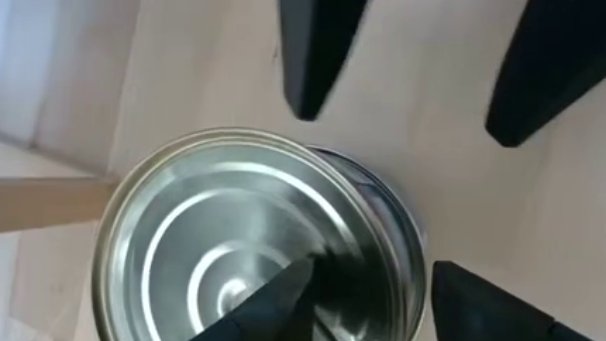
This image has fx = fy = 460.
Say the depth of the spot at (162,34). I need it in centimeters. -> 21 cm.
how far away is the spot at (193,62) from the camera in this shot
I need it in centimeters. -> 20 cm.
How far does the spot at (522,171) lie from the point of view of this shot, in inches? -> 6 in.
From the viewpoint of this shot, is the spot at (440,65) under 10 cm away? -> No.
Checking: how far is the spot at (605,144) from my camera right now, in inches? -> 6 in.
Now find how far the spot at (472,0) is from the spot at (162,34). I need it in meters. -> 0.13 m.
